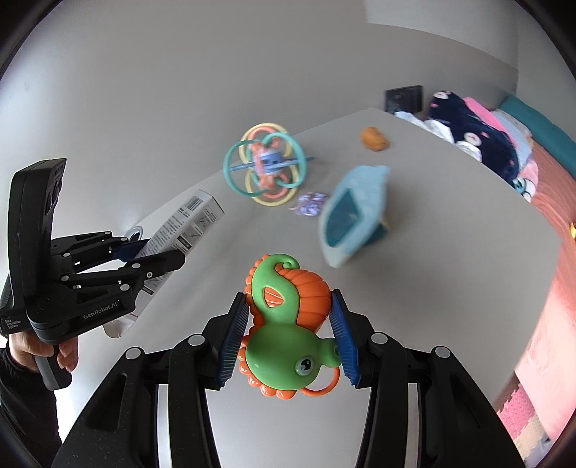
> Checking: how far is the spot at (207, 143) from my camera right now? Tell me briefly.
328 mm or so.
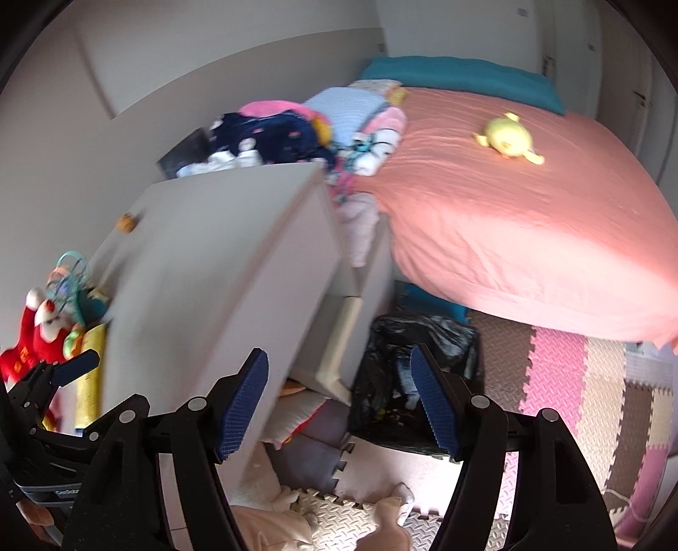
> Checking: how far is the salmon-pink bed @ (521, 237) from my camera right now? Tell me briefly.
557 mm or so.
